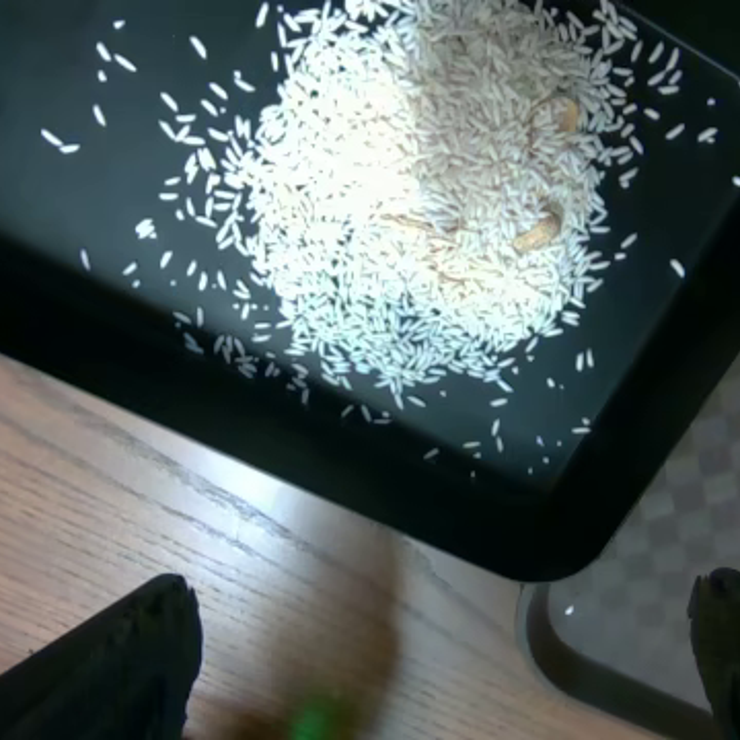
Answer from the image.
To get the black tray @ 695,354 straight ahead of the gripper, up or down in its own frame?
Down

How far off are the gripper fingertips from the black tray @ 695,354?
Roughly 0.160 metres

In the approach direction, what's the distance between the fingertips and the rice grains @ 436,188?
Roughly 0.153 metres

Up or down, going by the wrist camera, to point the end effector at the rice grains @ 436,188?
Up

